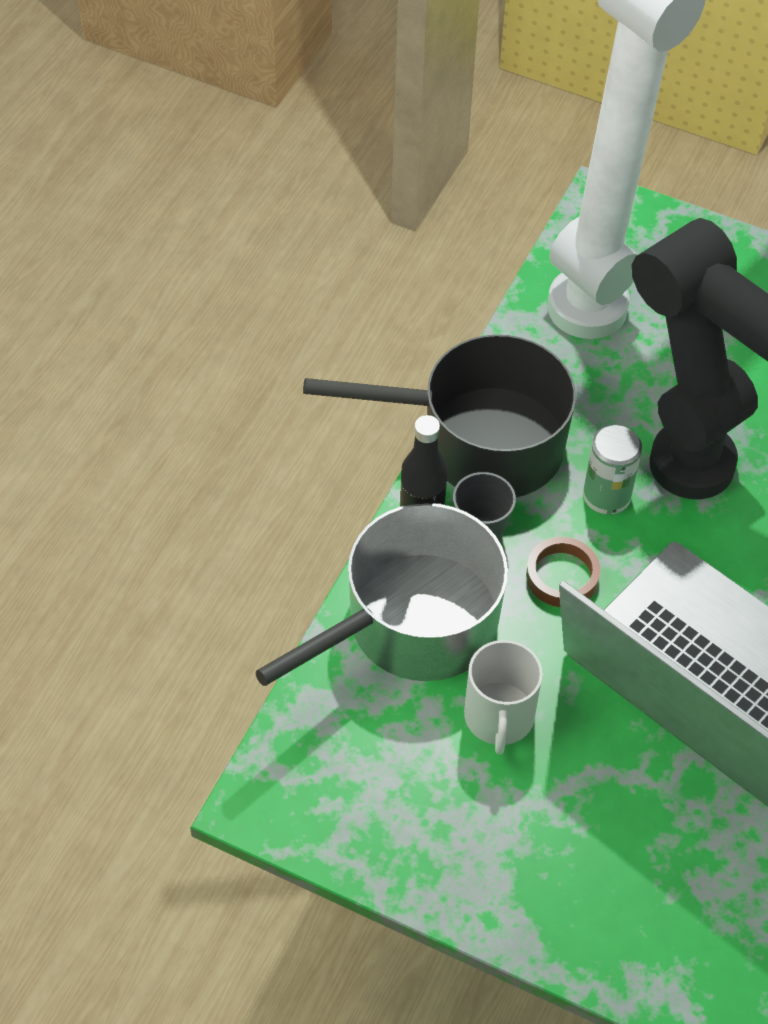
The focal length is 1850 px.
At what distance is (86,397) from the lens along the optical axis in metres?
3.47

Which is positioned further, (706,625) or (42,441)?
(42,441)

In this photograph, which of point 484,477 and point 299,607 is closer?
point 484,477

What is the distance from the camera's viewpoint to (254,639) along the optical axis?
10.429ft

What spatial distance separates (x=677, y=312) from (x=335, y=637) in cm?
58.7

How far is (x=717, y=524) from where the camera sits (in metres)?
2.51

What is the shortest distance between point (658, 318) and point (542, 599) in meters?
0.53

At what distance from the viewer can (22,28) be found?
4.05m

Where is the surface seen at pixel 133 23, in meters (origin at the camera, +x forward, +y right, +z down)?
(3.922, -0.532, -1.038)

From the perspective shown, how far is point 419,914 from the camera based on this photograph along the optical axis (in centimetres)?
218.1

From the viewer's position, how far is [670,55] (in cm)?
376.9

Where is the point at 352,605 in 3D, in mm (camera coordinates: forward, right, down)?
(2340, -40, 119)

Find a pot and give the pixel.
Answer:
[488,408]

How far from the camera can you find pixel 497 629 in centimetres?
240.1

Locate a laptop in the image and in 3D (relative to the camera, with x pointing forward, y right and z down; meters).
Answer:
(697, 640), at (2.387, 0.405, 0.166)

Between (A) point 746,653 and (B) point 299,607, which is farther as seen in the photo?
(B) point 299,607

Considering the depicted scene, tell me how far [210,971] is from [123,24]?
2084 mm

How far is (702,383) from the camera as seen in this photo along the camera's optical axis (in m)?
2.39

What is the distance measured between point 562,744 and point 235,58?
6.748 feet
